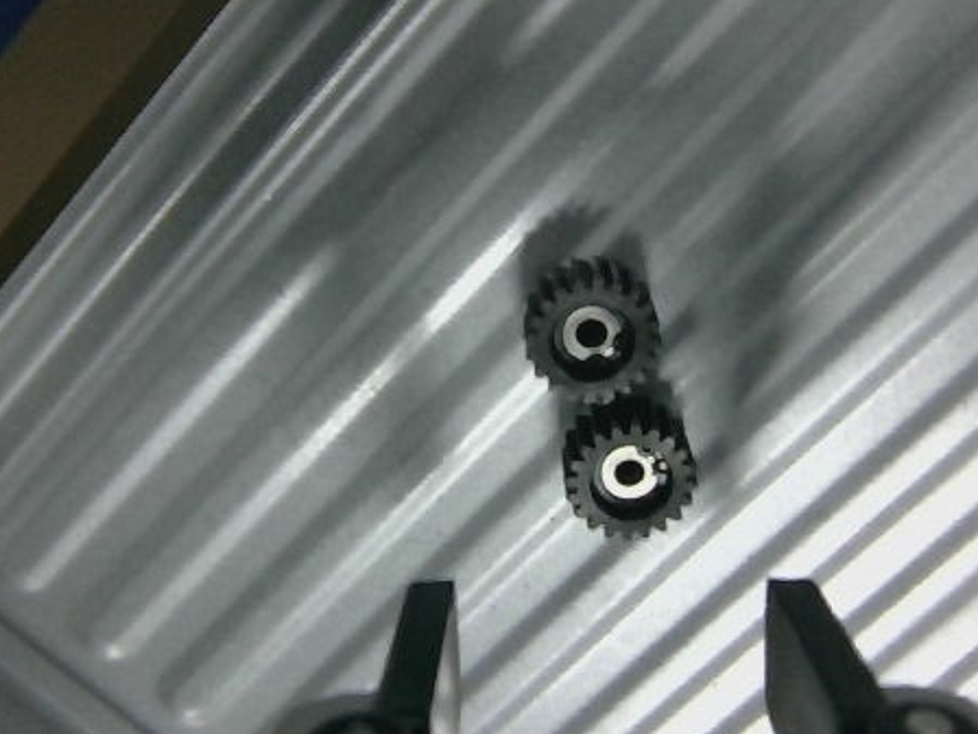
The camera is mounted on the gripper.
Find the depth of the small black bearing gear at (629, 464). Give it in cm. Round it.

17

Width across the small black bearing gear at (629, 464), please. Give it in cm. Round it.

2

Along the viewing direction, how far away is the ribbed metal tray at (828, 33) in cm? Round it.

15

